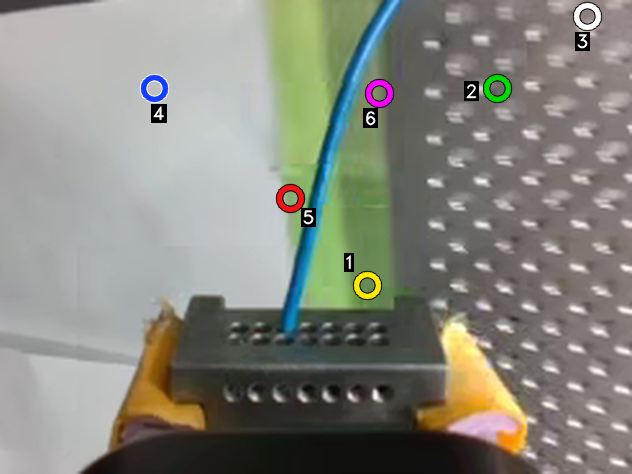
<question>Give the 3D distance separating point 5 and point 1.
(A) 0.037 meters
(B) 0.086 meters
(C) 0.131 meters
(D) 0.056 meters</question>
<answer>D</answer>
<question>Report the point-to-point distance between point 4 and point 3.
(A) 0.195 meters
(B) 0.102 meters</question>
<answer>A</answer>
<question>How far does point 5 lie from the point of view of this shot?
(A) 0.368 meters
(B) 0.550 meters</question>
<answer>A</answer>
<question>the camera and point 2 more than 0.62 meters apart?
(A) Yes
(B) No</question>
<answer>B</answer>
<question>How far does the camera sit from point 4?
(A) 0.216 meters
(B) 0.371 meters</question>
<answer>B</answer>
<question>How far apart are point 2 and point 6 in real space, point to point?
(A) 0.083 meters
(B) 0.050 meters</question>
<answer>B</answer>
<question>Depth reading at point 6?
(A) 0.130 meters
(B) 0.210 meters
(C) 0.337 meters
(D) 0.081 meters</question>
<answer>C</answer>
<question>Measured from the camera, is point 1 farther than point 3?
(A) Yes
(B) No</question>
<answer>A</answer>
